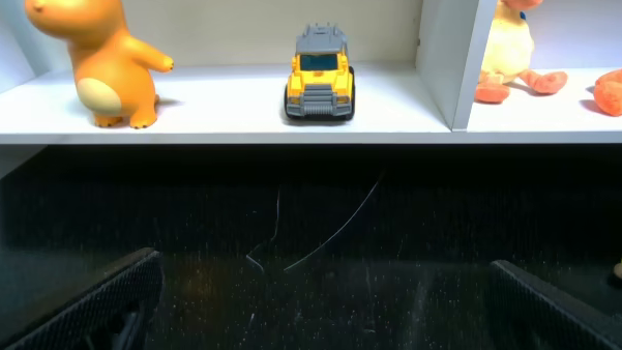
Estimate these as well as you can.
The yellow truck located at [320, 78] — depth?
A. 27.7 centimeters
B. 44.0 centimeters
A.
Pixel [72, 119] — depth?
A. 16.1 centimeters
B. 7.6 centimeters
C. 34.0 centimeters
C.
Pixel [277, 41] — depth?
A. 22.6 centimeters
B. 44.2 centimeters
B.
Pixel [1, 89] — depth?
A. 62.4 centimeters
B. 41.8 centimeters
B.
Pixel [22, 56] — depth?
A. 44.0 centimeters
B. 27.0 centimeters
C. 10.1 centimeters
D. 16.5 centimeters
A.
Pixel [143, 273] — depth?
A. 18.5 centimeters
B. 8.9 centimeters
B.
